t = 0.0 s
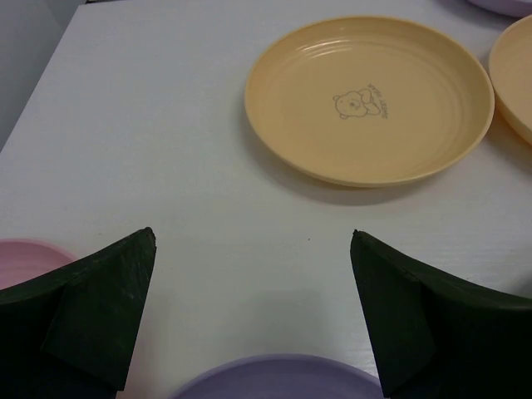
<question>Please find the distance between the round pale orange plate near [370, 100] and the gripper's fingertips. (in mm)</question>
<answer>202 millimeters.</answer>
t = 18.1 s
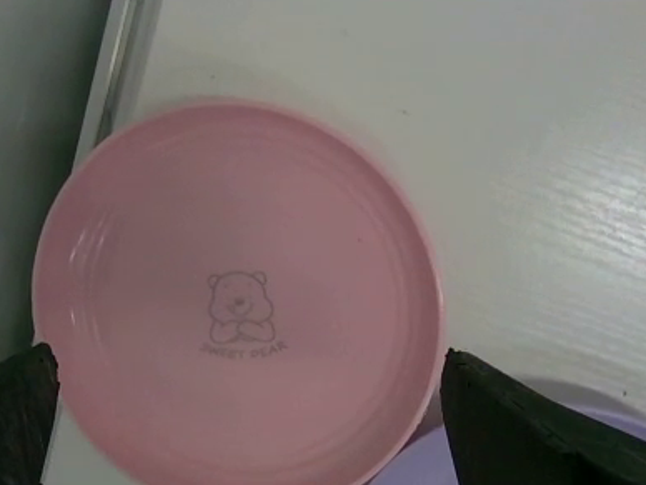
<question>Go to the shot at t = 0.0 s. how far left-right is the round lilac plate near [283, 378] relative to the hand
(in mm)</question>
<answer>Right 14 millimeters.</answer>
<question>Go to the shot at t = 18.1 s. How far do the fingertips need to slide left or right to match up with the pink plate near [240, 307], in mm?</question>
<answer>Left 13 millimeters.</answer>
